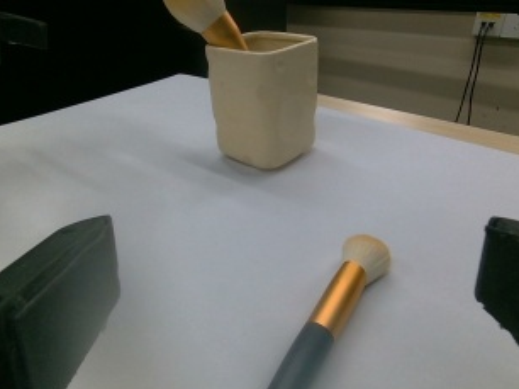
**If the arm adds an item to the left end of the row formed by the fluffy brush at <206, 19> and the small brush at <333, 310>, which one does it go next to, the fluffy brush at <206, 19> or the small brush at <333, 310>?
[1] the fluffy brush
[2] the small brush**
[1] the fluffy brush

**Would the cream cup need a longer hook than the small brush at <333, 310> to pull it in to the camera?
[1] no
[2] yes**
[2] yes

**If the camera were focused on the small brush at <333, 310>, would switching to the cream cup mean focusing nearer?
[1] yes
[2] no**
[2] no

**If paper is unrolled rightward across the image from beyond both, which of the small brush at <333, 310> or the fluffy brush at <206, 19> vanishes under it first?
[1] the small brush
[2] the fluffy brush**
[2] the fluffy brush

